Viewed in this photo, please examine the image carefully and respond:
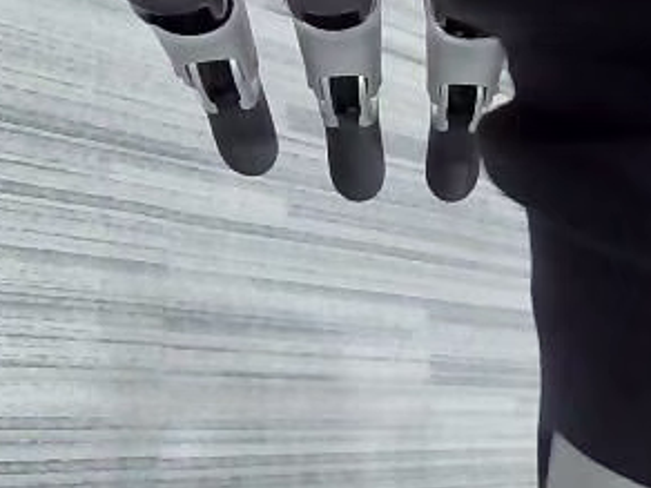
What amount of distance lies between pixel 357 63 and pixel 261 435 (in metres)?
0.530

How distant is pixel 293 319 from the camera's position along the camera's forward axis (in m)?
0.664

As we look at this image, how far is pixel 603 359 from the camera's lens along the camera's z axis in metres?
0.062

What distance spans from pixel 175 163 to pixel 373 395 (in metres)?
0.286

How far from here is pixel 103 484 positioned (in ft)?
1.906

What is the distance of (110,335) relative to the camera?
604 mm

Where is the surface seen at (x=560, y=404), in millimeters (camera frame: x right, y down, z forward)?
(26, 18, 71)

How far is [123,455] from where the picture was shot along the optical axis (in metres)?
0.589

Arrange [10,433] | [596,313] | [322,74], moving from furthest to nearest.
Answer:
[10,433] → [322,74] → [596,313]

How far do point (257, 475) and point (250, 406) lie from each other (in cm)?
6.2

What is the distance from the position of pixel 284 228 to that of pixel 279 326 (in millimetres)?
95

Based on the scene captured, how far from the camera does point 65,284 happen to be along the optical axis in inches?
23.65

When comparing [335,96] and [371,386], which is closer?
[335,96]

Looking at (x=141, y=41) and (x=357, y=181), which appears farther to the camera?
(x=141, y=41)

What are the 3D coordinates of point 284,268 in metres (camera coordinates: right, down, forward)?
(-0.038, 0.024, 0.671)

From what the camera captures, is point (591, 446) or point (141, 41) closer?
point (591, 446)

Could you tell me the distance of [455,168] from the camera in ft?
0.518

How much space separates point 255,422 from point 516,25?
1.990ft

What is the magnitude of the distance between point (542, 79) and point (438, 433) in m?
0.686

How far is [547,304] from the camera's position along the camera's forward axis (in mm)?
68

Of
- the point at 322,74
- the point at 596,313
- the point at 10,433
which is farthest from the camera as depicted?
the point at 10,433

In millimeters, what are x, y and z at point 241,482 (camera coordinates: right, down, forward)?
(-72, 211, 618)

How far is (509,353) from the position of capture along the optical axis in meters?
0.762
